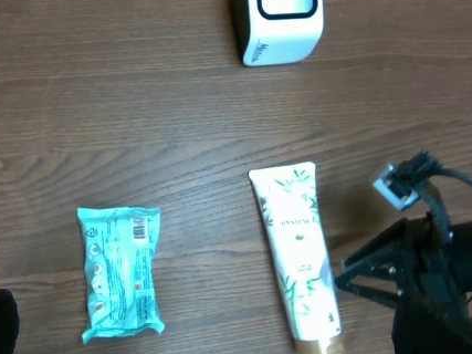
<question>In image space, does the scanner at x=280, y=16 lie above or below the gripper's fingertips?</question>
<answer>above</answer>
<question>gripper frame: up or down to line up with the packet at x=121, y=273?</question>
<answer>down</answer>
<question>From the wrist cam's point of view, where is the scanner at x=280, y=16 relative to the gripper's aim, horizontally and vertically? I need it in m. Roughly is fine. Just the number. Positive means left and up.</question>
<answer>(-0.09, 0.06)</answer>
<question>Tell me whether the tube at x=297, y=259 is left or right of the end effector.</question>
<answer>right</answer>
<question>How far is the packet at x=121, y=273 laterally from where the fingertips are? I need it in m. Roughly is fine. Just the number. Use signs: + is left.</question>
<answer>0.08</answer>
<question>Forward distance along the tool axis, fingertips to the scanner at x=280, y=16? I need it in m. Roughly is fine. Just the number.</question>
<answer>0.36</answer>
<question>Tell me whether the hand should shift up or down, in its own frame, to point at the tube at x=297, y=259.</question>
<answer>down</answer>
